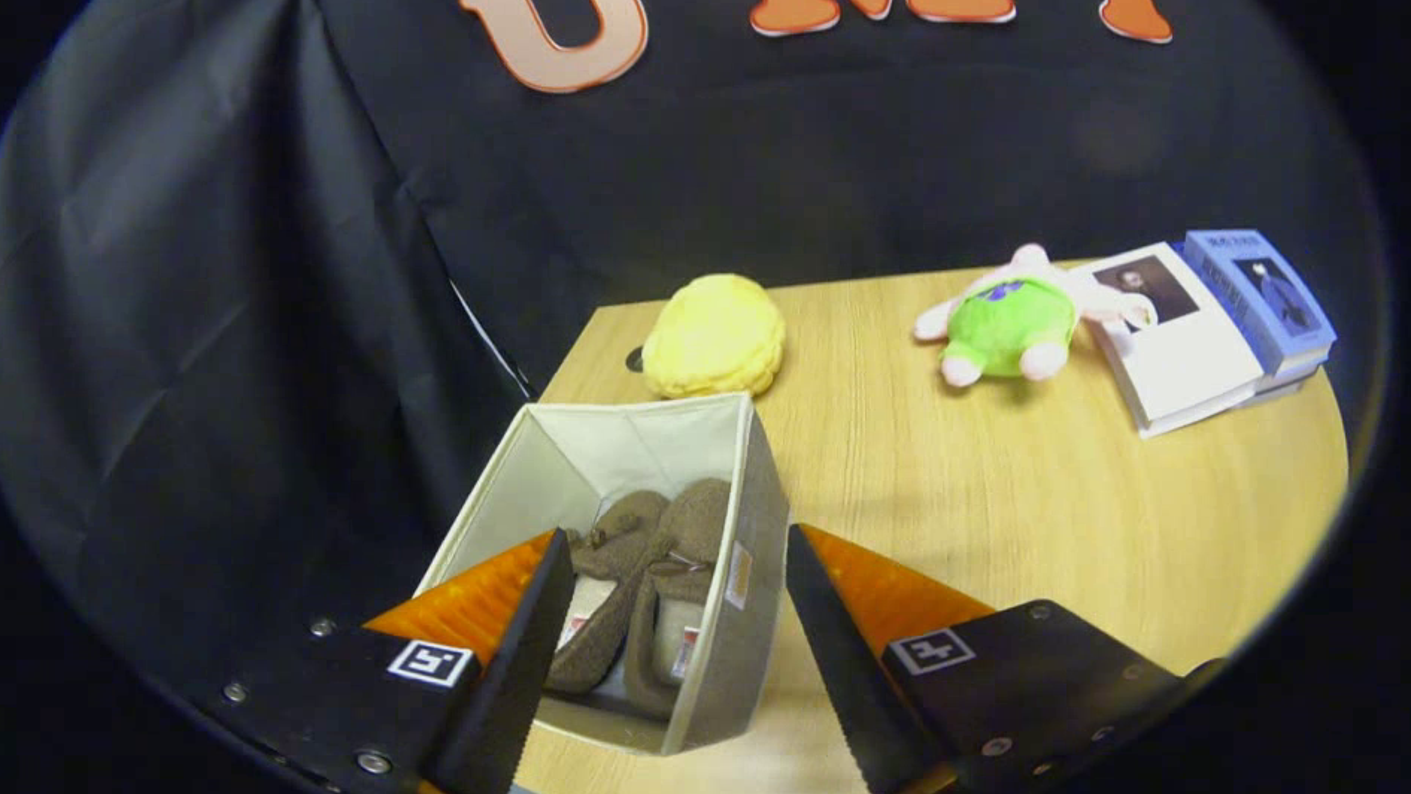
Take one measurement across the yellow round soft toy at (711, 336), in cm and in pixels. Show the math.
Real span: about 14.4 cm
Endpoints: (649, 336), (783, 336)
Span in the image = 783 - 649 = 134 px
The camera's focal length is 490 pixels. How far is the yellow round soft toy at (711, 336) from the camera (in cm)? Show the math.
Distance = focal length * real span / span in the image = 490 * 14.4 / 134 = 52.7 cm
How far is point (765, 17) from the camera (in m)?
0.491
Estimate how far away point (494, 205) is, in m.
0.819
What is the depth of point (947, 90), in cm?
48.2
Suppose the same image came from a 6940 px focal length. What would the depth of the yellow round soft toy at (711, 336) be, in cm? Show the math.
Distance = focal length * real span / span in the image = 6940 * 14.4 / 134 = 745.8 cm
